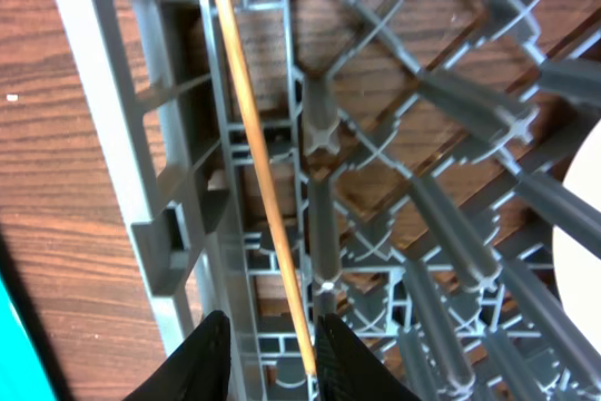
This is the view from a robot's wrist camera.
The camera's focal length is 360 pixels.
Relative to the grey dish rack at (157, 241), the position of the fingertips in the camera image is lower.
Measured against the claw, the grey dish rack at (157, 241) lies left.
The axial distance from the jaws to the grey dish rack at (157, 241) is 3.8 centimetres.
